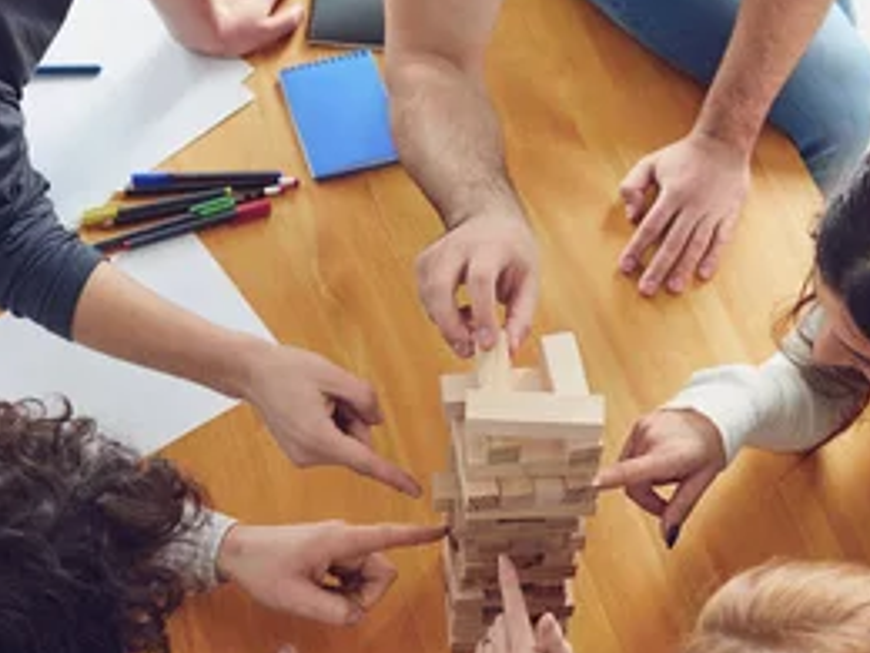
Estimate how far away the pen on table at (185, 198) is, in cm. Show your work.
Endpoints: (83, 213), (285, 192)
True size ≈ 22.5 cm
Apparent size = √((285 - 83)² + (213 - 192)²) = 203 px
Focal length ≈ 1470 px
Depth = focal length × true size / apparent size = 1470 × 22.5 / 203 = 162.9 cm
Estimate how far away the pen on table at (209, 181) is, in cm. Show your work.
Endpoints: (127, 182), (294, 182)
True size ≈ 18.6 cm
Apparent size = 294 - 127 = 167 px
Depth = focal length × true size / apparent size = 1470 × 18.6 / 167 = 163.7 cm
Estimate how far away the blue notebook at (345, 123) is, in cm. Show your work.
Endpoints: (327, 57), (355, 174)
True size ≈ 13.9 cm
Apparent size = √((355 - 327)² + (174 - 57)²) = 120 px
Depth = focal length × true size / apparent size = 1470 × 13.9 / 120 = 170.3 cm
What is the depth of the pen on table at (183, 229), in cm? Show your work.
Endpoints: (98, 248), (272, 204)
True size ≈ 19.9 cm
Apparent size = √((272 - 98)² + (248 - 204)²) = 179 px
Depth = focal length × true size / apparent size = 1470 × 19.9 / 179 = 163.4 cm
